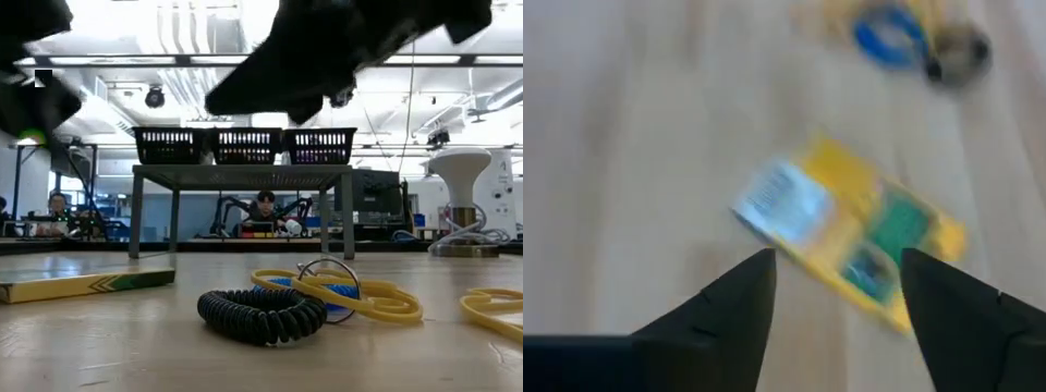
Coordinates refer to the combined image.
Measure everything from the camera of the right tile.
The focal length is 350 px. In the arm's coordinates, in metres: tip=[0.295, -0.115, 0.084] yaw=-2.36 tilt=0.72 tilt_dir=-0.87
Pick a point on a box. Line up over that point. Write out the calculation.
Box: pixel (851, 235)
Spot straight below the gripper: (816, 296)
Gap right in the picture ≈ 0.021 m
Gap up in the picture ≈ 0.034 m
Picture right, in the arm's axes = (cos(yaw), sin(yaw)) = (cos(-2.36), sin(-2.36)) = (-0.710, -0.704)
Picture up, in the arm's axes = (-sin(yaw), cos(yaw)) = (0.704, -0.710)
Move = gap right * picture right + gap up * picture up = 0.021 * (-0.710, -0.704) + 0.034 * (0.704, -0.710) = (0.009, -0.039) m
Target = tip + move = (0.295, -0.115) + (0.009, -0.039) = (0.304, -0.154) m
Distance to move = sqrt(0.009^2 + (-0.039)^2) = 0.040 m
Already lined up (within 0.02 m)? 0.040 >= 0.02, so no
